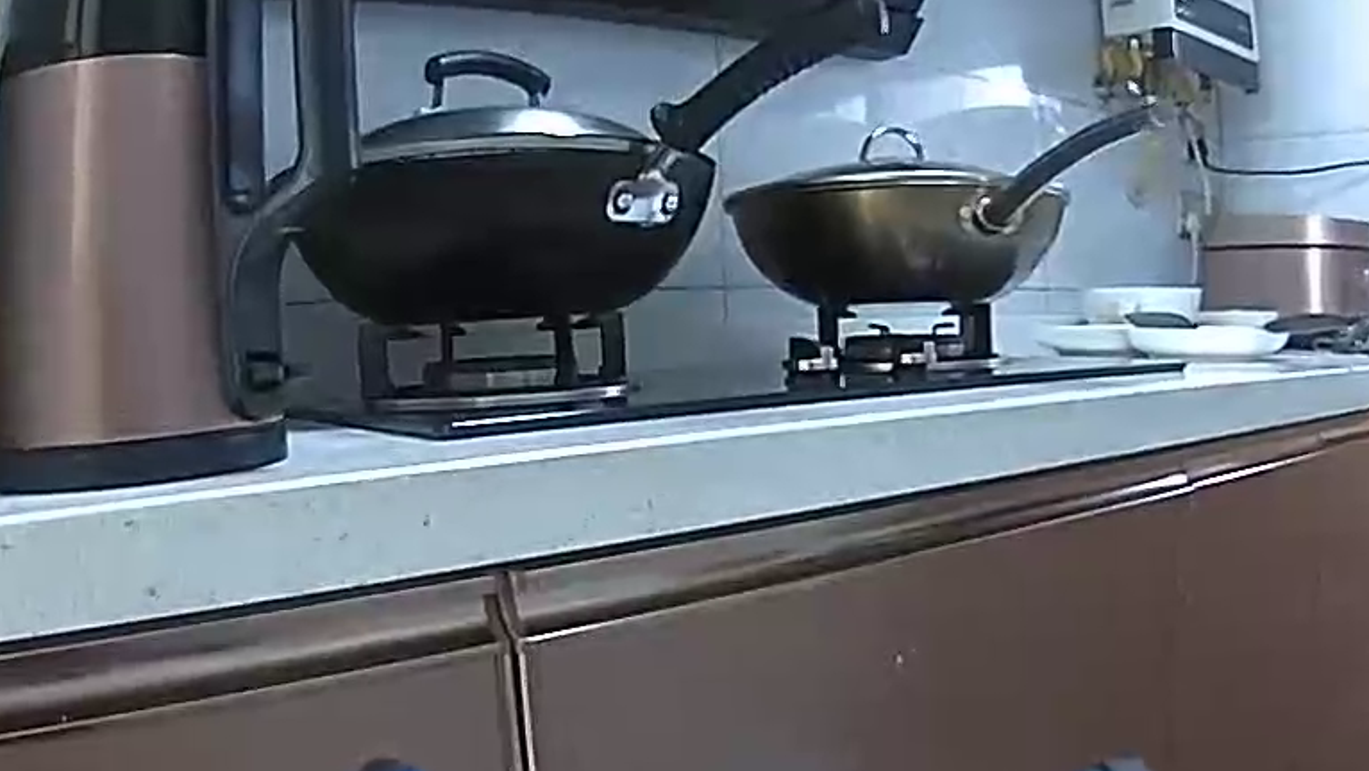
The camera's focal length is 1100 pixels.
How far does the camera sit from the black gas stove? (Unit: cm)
roughly 75.6 centimeters
